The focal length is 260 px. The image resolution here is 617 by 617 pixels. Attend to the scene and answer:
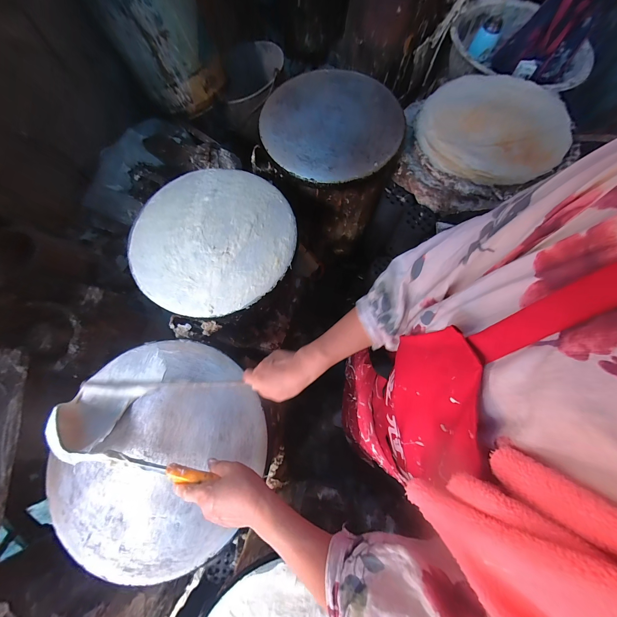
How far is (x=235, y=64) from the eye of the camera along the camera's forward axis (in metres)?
1.015

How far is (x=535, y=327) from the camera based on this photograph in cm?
18.0

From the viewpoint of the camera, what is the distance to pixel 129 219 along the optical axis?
80.5 cm

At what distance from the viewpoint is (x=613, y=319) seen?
0.143 metres

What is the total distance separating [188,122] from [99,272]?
576mm

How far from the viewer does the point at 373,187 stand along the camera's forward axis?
752 millimetres

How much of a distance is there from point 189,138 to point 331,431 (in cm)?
136.5

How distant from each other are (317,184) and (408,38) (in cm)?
96.7

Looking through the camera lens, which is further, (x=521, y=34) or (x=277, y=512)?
(x=521, y=34)

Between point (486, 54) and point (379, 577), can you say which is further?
point (486, 54)

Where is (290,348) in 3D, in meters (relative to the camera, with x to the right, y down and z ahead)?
(-0.097, 0.216, 1.420)

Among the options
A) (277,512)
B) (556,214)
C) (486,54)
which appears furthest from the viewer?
(486,54)

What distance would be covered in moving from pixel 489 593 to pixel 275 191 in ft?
2.262

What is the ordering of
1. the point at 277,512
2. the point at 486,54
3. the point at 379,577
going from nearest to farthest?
the point at 379,577, the point at 277,512, the point at 486,54

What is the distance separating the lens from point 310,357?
408mm

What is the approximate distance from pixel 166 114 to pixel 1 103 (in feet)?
1.271

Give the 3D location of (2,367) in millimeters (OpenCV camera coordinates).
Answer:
(-593, 114, 507)

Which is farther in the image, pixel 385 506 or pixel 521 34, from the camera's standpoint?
pixel 521 34

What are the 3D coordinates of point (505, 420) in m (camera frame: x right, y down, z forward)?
(0.146, 0.083, 0.194)

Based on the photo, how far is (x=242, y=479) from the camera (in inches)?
14.17

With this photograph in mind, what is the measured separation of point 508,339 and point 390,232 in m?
0.774

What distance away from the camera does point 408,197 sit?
2.729ft

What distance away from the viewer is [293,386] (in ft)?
1.362
